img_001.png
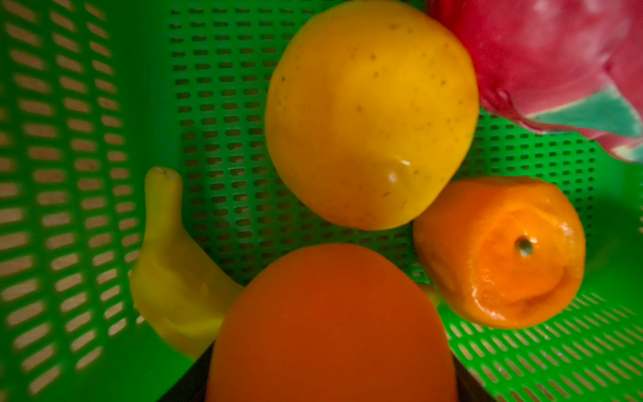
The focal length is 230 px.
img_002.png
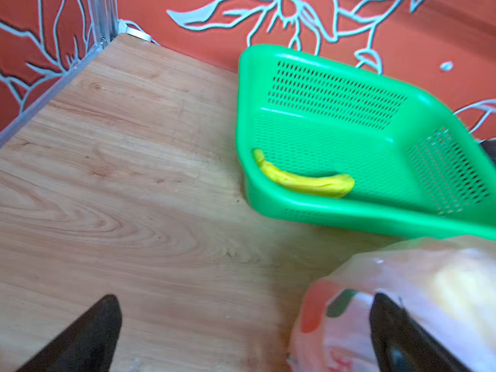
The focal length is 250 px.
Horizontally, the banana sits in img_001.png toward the left.
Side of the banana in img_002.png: right.
